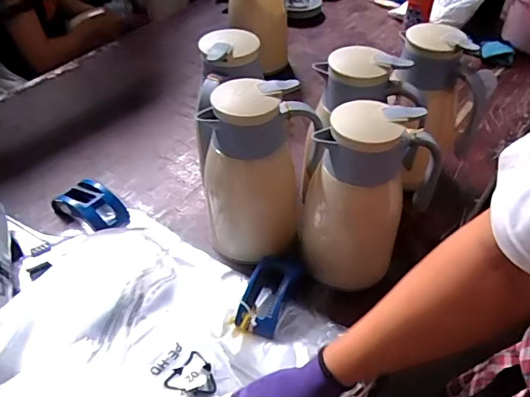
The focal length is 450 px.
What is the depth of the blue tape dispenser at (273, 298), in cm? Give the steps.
Edge pixels: (290, 256), (253, 334)
Real span ≈ 12.5 cm
Span in the image = √((290 - 253)² + (334 - 256)²) = 86 px
Depth = focal length × real span / span in the image = 450 × 12.5 / 86 = 65.4 cm
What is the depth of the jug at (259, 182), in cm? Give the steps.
Edge pixels: (236, 78), (254, 265)
Real span ≈ 26.9 cm
Span in the image = √((254 - 236)² + (265 - 78)²) = 188 px
Depth = focal length × real span / span in the image = 450 × 26.9 / 188 = 64.4 cm
